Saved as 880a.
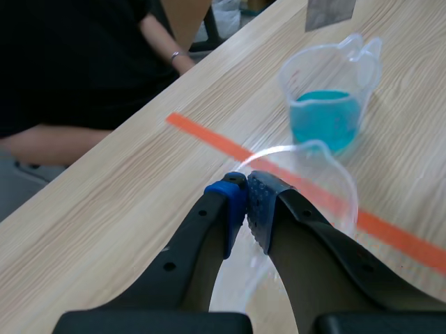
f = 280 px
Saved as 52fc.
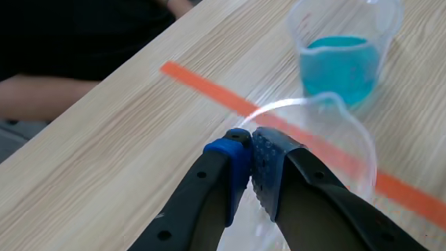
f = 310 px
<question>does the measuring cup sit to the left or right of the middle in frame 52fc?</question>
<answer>right</answer>
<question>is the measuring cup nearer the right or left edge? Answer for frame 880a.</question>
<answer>right</answer>
